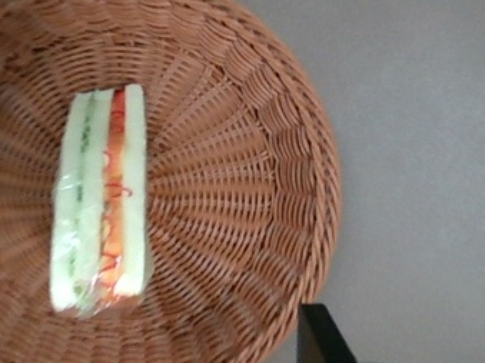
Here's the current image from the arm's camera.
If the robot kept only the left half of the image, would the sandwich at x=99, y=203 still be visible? yes
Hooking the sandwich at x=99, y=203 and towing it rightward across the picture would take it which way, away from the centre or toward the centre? toward the centre
